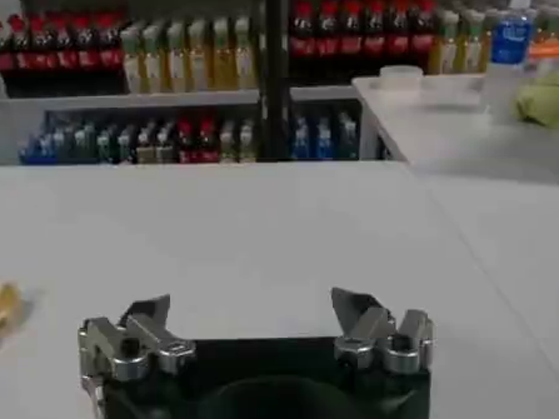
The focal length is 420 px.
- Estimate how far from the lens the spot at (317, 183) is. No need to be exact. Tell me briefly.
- Maybe 23 inches.
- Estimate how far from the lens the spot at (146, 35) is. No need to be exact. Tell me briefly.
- Maybe 50 inches.
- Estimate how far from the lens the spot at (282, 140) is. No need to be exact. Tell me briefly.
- Maybe 52 inches.
